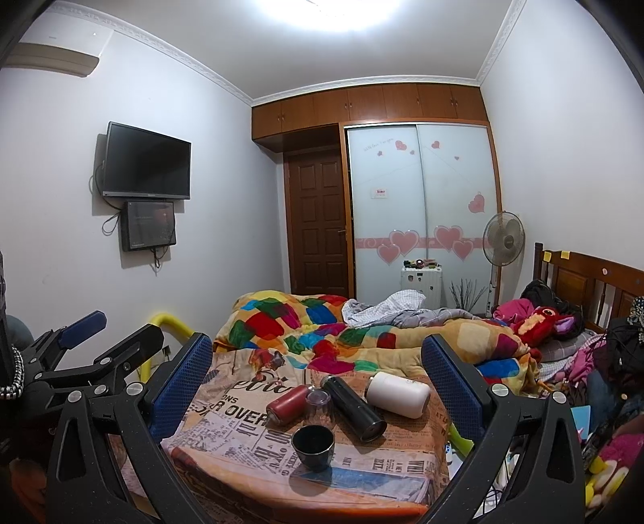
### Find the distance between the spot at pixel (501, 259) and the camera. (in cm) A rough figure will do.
152

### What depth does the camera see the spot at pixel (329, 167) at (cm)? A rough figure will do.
294

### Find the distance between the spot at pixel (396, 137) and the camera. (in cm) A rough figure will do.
208

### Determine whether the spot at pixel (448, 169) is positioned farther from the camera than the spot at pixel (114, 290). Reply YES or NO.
YES

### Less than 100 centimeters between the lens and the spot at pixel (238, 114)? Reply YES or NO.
NO

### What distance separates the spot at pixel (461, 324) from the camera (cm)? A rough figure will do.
78

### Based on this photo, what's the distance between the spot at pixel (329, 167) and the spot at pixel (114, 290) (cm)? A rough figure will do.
267

